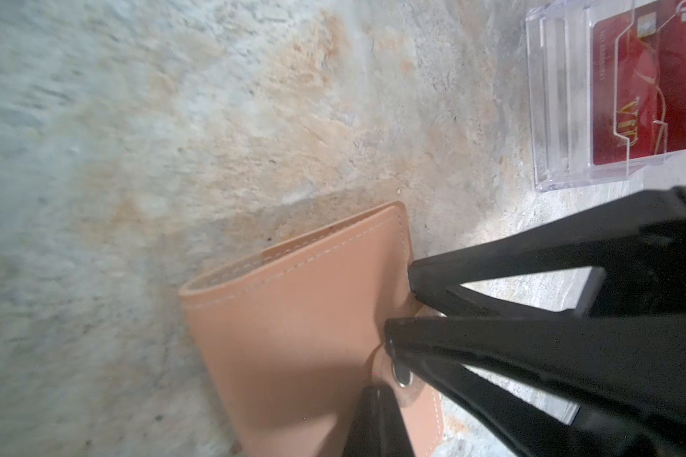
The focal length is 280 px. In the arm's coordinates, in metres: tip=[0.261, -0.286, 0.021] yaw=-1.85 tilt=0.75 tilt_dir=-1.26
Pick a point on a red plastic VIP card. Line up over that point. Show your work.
Red plastic VIP card: pixel (650, 47)
Spot straight below the gripper: (354, 381)
Gap right in the picture ≈ 0.173 m
Gap up in the picture ≈ 0.150 m
Picture right, in the arm's axes = (cos(yaw), sin(yaw)) = (cos(-1.85), sin(-1.85)) = (-0.276, -0.961)
Picture up, in the arm's axes = (-sin(yaw), cos(yaw)) = (0.961, -0.276)
Move = gap right * picture right + gap up * picture up = 0.173 * (-0.276, -0.961) + 0.150 * (0.961, -0.276) = (0.096, -0.208) m
New position = tip + move = (0.261, -0.286) + (0.096, -0.208) = (0.357, -0.494) m
Length of the move = sqrt(0.096^2 + (-0.208)^2) = 0.229 m
Already lined up (within 0.02 m)? 0.229 >= 0.02, so no
